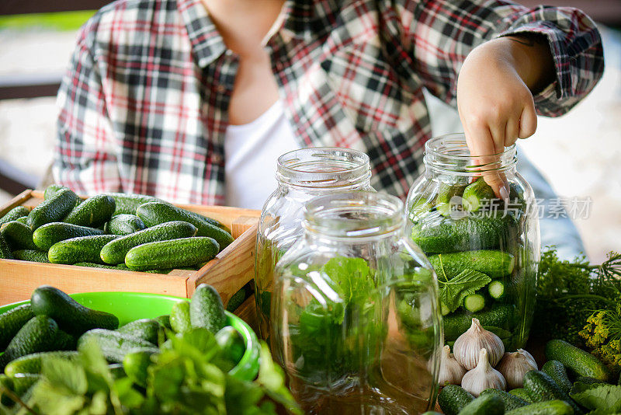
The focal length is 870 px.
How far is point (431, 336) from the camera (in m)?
0.820
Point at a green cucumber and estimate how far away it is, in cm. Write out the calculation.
Pixel: (466, 233)
Edges: (412, 238), (516, 227)
Apparent span = √((516 - 412)² + (238 - 227)²) = 105 px
Actual span ≈ 11.1 cm
Distance from the camera = focal length × actual span / apparent span = 870 × 11.1 / 105 = 92.0 cm
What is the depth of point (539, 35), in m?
1.200
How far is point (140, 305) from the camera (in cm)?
89.1
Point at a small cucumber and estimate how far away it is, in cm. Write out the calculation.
Pixel: (145, 237)
Edges: (100, 254), (192, 224)
Apparent span = √((192 - 100)² + (254 - 224)²) = 97 px
Actual span ≈ 10.8 cm
Distance from the camera = focal length × actual span / apparent span = 870 × 10.8 / 97 = 96.9 cm
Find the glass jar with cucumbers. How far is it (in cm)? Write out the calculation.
Pixel: (477, 238)
Edges: (452, 135), (507, 348)
Apparent span = √((507 - 452)² + (348 - 135)²) = 220 px
Actual span ≈ 23.6 cm
Distance from the camera = focal length × actual span / apparent span = 870 × 23.6 / 220 = 93.3 cm
